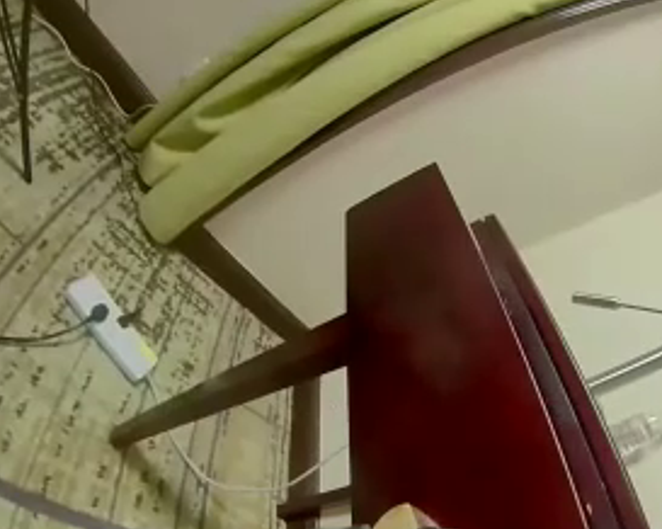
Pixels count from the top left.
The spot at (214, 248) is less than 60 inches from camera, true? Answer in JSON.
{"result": true}
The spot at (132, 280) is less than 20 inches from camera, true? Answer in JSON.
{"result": false}
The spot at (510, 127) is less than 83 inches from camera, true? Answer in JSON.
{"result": true}
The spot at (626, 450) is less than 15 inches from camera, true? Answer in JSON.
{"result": false}
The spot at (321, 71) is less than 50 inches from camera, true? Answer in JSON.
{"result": true}
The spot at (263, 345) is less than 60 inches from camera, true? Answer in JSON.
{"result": true}
